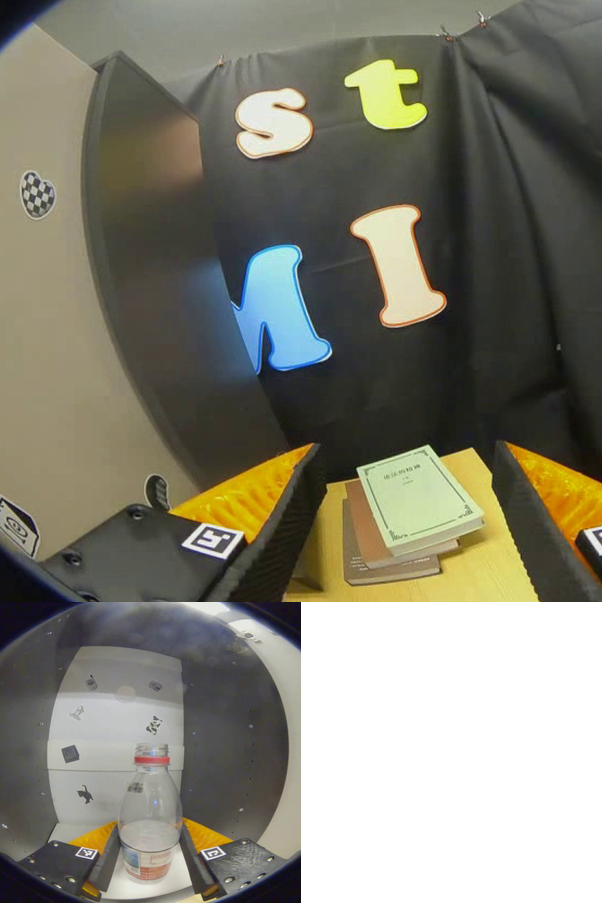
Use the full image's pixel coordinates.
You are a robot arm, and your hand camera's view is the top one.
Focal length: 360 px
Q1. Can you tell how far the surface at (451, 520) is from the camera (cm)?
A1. 14.8

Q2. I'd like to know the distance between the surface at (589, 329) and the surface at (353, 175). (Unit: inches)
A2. 11.0

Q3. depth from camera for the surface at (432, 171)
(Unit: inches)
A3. 10.9

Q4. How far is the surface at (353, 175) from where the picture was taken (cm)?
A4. 28.2

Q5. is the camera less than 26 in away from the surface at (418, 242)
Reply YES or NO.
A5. YES

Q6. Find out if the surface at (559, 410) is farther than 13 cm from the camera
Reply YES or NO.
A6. YES

